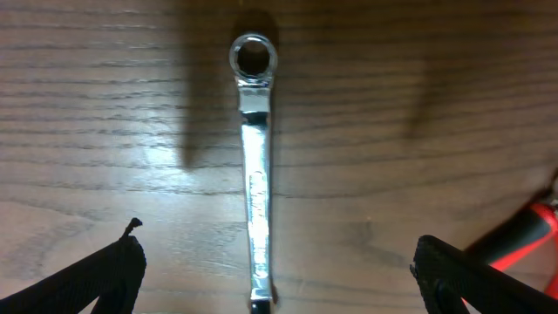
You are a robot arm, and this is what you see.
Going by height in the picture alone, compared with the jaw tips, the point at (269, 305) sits lower.
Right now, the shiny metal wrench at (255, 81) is 6.0cm from the gripper tips.
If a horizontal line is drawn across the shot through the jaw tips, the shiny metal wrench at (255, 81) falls above it.
